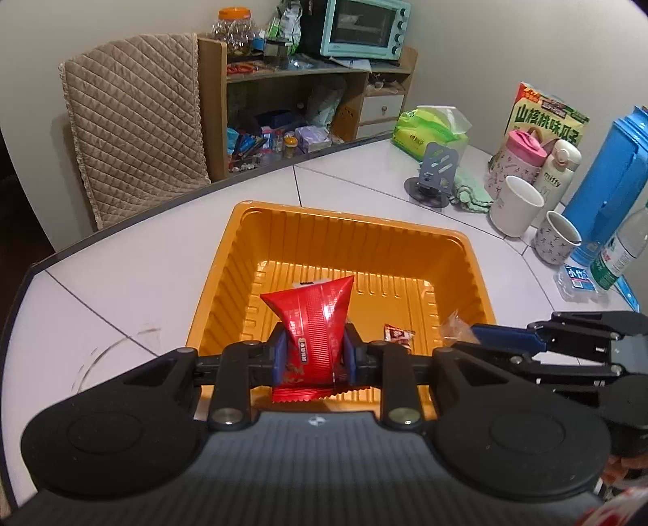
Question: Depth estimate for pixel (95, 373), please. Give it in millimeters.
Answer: 229 millimeters

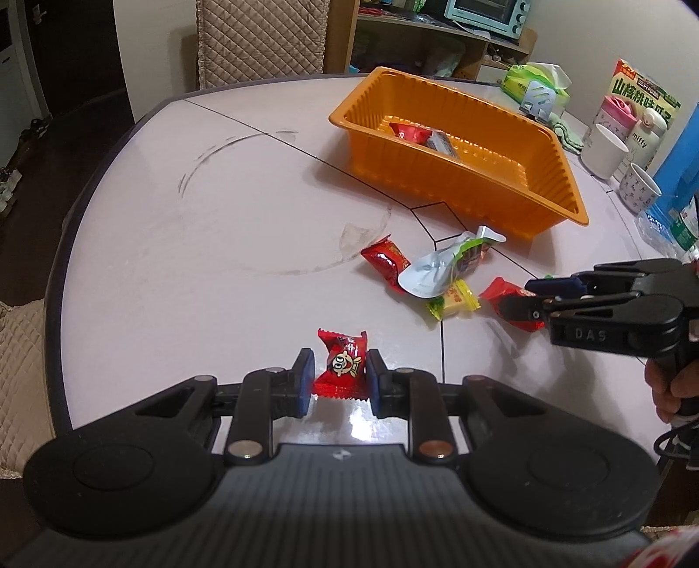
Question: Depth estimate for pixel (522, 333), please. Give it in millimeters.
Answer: 249 millimeters

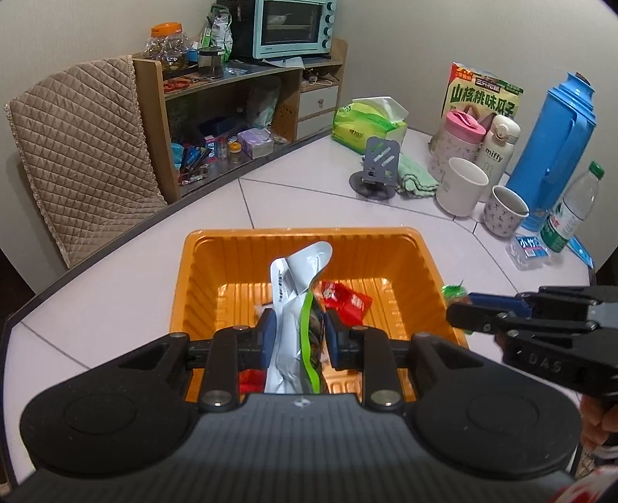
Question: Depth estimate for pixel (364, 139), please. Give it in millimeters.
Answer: 564 millimeters

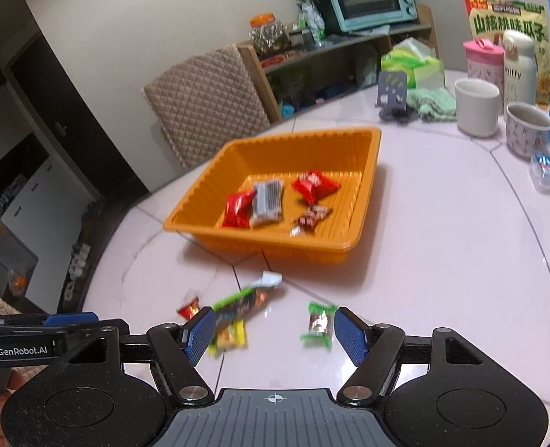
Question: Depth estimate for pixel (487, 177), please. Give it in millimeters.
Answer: 315 millimeters

